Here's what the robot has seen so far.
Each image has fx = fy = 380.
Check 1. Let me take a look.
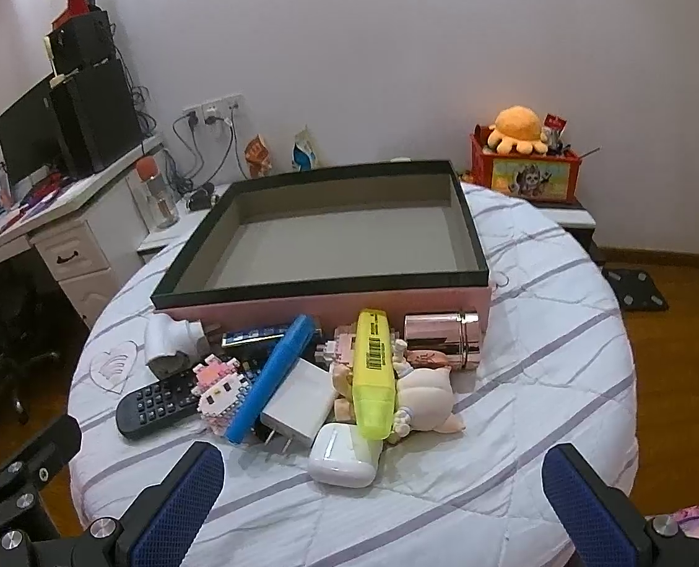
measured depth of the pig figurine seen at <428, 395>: 21.9 cm.
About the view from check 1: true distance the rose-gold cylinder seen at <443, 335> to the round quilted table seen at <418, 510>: 11.7 cm.
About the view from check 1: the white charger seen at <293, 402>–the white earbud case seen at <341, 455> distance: 5.0 cm.
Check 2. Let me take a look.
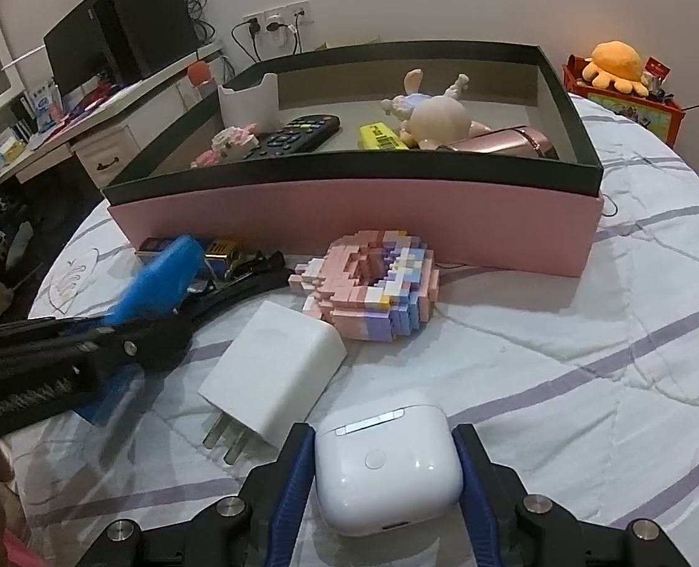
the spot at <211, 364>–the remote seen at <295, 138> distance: 18.0 cm.
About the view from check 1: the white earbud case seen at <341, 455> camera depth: 20.9 cm.
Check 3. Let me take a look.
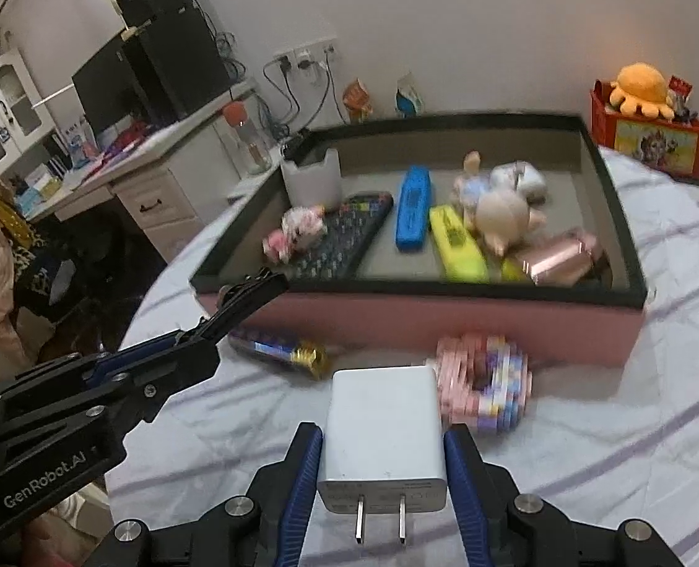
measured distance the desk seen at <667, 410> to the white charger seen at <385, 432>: 16.1 cm.
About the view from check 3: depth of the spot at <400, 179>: 37.0 cm.
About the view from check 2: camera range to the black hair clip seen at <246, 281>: 18.8 cm.
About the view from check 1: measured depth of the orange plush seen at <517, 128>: 99.6 cm.
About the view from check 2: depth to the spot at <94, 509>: 12.3 cm.
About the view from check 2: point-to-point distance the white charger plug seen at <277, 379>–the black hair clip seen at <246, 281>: 7.0 cm.
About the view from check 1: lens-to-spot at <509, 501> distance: 18.0 cm.
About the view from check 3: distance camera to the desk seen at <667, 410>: 14.2 cm.
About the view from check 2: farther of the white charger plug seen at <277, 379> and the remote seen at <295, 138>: The remote.
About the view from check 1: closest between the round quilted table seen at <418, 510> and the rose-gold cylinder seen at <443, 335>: The round quilted table.
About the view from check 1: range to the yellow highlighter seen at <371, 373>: 22.9 cm.
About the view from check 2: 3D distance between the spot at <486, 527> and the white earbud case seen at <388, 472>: 3.1 cm.
